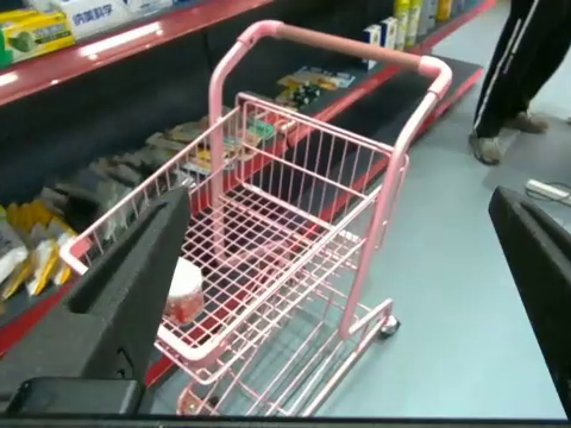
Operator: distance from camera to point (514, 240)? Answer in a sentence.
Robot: Its depth is about 11.8 centimetres.
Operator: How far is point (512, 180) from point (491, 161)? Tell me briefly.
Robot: roughly 12.6 centimetres
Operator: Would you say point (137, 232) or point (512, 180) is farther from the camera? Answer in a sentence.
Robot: Point (512, 180), it's more distant.
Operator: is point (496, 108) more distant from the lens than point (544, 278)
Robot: yep
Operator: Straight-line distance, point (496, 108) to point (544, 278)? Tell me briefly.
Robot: Best guess: 182.8 centimetres.
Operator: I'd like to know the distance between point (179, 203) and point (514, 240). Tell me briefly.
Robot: About 10.7 centimetres.
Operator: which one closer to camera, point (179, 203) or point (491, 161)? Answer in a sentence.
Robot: Point (179, 203) is closer.
